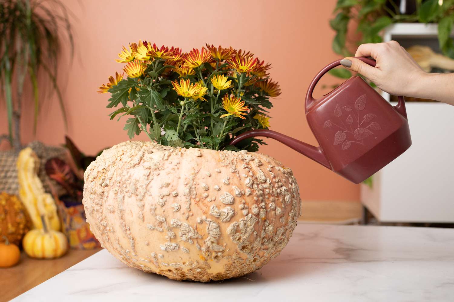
Going straight from the watering can spout at 288,142 to the watering can handle at 337,64 covers 14 cm.
Measured from the camera, the watering can spout at 288,142 is 98 cm away.
The chrysanthemum plant at 192,95 sits 90 cm from the camera.
